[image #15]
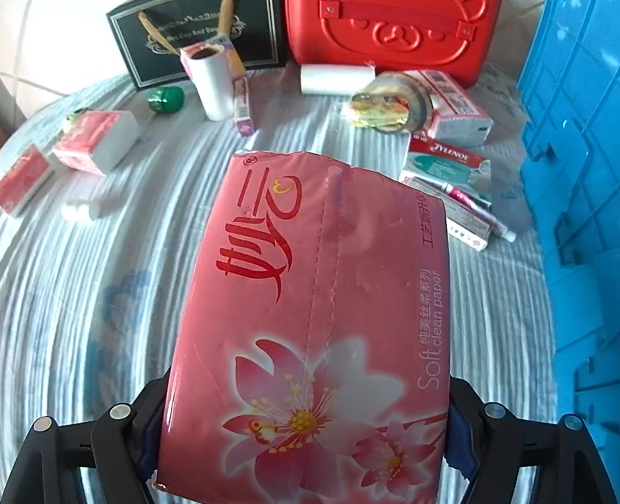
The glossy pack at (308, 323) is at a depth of 0.076 meters.
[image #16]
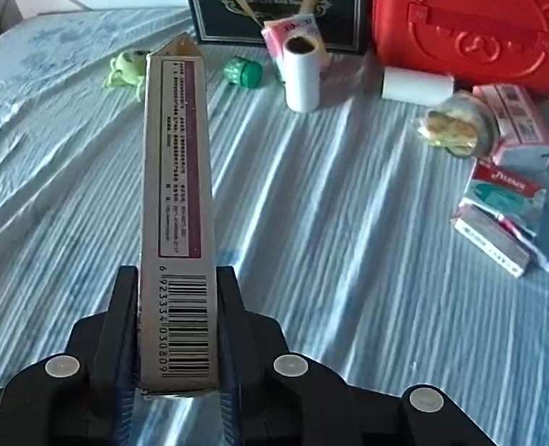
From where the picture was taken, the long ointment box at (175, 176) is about 0.115 meters away.
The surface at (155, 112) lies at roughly 0.122 meters from the camera.
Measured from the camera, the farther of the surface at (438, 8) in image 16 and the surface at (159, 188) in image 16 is the surface at (438, 8) in image 16.
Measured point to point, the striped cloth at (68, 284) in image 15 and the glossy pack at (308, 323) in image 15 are 0.337 meters apart.
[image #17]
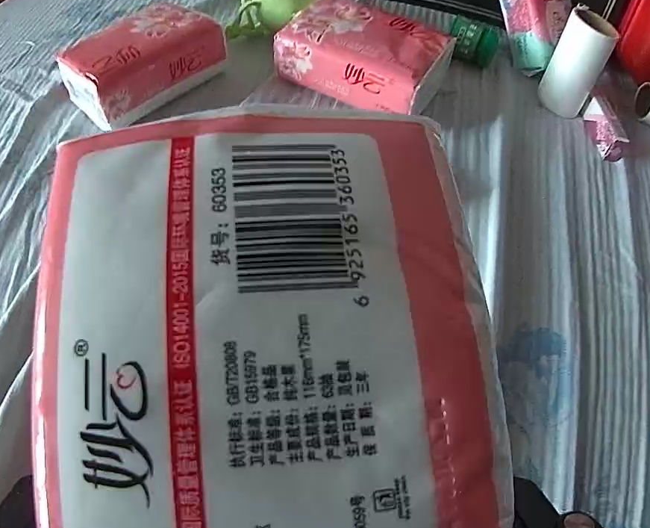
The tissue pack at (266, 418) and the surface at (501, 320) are 0.230 meters apart.
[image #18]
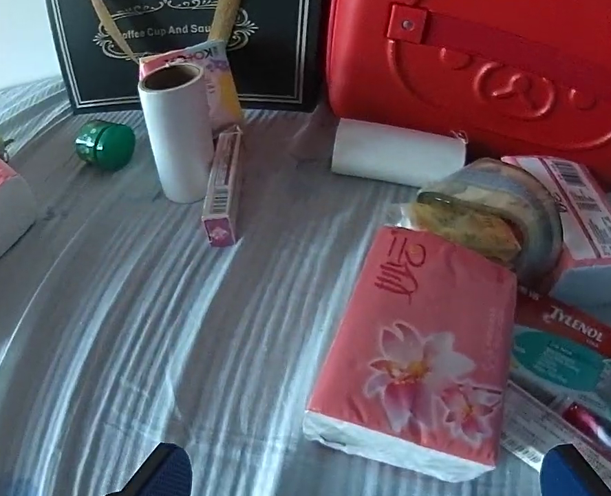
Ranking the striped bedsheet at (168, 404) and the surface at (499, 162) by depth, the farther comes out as the surface at (499, 162).
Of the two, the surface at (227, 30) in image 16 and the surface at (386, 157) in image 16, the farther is the surface at (227, 30) in image 16.
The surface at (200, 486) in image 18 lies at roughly 0.188 meters from the camera.
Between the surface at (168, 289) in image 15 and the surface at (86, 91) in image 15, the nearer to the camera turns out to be the surface at (168, 289) in image 15.
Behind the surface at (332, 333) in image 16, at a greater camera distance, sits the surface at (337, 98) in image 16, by 0.173 meters.
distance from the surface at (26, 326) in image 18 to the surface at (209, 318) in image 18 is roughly 0.140 meters
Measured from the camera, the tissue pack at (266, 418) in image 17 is 0.069 meters away.
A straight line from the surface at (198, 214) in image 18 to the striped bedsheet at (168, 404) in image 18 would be 0.145 meters long.
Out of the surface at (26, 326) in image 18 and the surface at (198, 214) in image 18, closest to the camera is the surface at (26, 326) in image 18.
